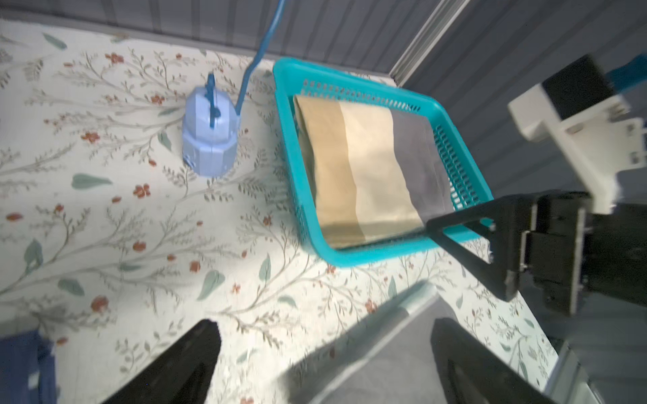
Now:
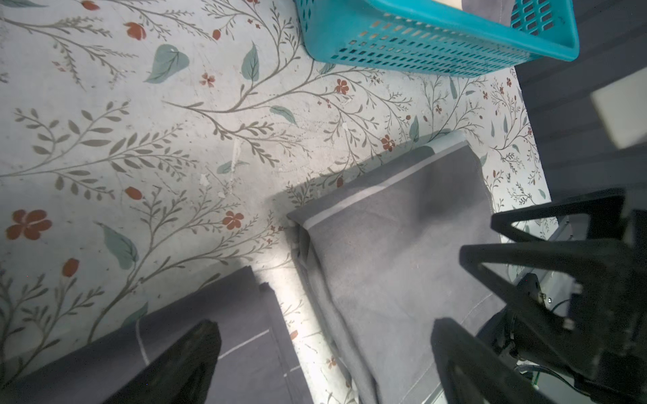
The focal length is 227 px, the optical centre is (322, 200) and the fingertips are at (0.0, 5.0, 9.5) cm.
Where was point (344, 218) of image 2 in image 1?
[333, 400]
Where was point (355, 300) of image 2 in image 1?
out of view
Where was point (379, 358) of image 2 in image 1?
out of view
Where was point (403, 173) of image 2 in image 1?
[383, 341]
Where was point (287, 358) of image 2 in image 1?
out of view
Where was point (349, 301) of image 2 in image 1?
out of view
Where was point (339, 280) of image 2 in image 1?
out of view
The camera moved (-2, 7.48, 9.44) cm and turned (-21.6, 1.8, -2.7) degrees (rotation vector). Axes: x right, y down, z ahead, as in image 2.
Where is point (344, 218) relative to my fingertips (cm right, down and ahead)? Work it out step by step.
Same point in image 1: (333, 400)
Lens distortion: small, but non-square pixels can throw off triangulation
Depth by eye ≈ 17.2 cm
Right of the camera = (x - centre x) × depth / focal length = (344 - 322) × 17.2 / 227 = 1.7 cm
Down from the camera = (y - centre y) × depth / focal length = (218 - 200) × 17.2 / 227 = 1.4 cm
From the fingertips = (right, down, depth) - fingertips = (1.7, 1.4, 17.2) - (0.0, 5.0, 9.5) = (1.7, -3.6, 7.7) cm
Between the fingers? no
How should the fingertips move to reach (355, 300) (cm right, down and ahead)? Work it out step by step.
Same point in image 1: out of view, so can't triangulate
Depth by eye ≈ 17.1 cm
Right of the camera ≈ 2.5 cm
Down from the camera ≈ 7.1 cm
From the fingertips = (right, down, depth) - fingertips = (2.5, 7.1, 17.1) - (0.0, 5.0, 9.5) = (2.5, 2.1, 7.6) cm
Between the fingers? no
